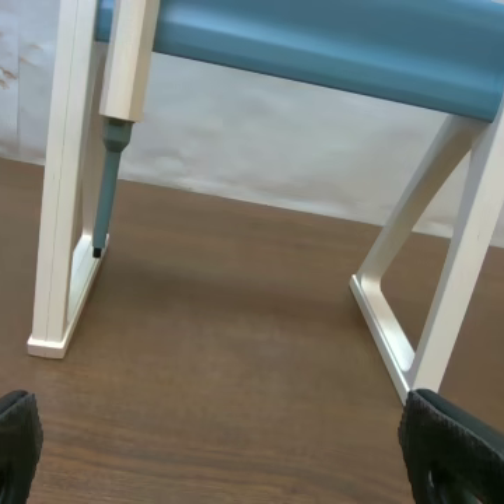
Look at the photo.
In the wrist image, what vertical offset does the pipette have from the end effector's pointing axis? Answer: up 0.036 metres
how much further forward from the fingertips to the pipette Answer: 0.196 metres
Which way should the end effector shift to line up with the pipette, left or right? Answer: left
